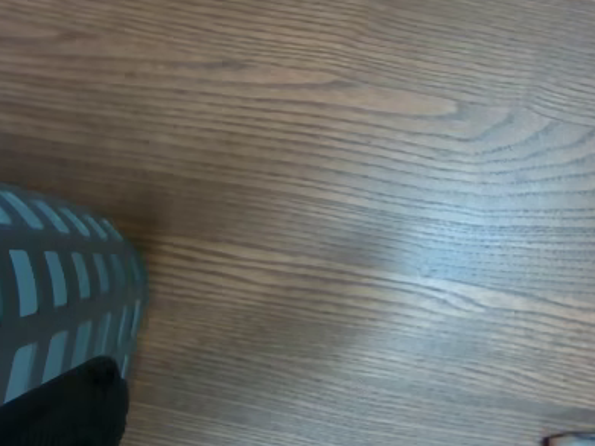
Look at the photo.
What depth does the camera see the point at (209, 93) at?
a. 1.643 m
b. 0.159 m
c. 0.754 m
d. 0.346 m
d. 0.346 m
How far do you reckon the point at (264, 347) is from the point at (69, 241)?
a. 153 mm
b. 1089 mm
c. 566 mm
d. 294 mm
a. 153 mm
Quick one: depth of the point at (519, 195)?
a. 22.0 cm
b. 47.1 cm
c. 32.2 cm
c. 32.2 cm
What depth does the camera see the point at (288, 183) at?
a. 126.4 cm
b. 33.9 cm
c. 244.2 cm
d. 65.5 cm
b. 33.9 cm
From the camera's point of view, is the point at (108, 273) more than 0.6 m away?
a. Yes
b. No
b. No
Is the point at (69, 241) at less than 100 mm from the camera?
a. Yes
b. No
b. No
